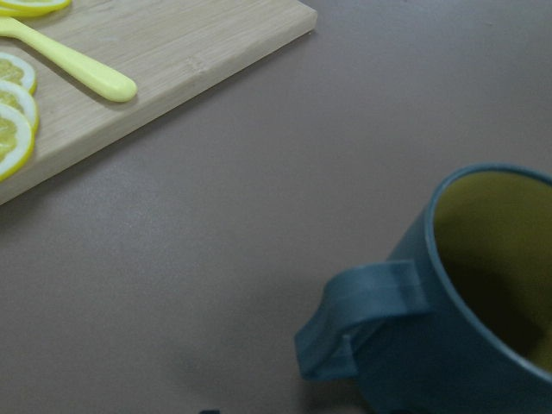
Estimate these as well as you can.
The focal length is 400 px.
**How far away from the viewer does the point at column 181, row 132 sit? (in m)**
0.264 metres.

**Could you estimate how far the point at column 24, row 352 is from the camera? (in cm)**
17.1 centimetres.

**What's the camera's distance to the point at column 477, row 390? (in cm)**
12.5 centimetres.

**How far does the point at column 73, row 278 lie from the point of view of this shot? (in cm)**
19.4 centimetres.

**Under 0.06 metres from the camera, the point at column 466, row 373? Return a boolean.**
False

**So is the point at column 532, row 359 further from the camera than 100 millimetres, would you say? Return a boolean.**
True

